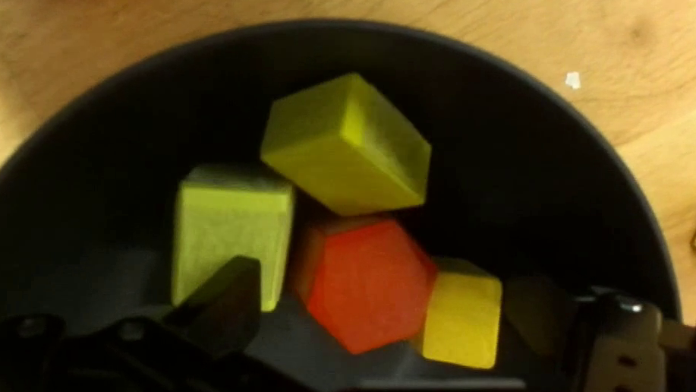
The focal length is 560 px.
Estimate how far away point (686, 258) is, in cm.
20.3
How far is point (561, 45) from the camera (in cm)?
18.0
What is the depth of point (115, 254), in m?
0.160
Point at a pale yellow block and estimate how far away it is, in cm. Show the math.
Pixel: (225, 229)
Endpoints: (174, 232), (290, 240)
Apparent size = sqrt((290 - 174)^2 + (240 - 232)^2) = 116 px
Actual size: about 3.0 cm
Depth = focal length * actual size / apparent size = 560 * 3.0 / 116 = 14.5 cm
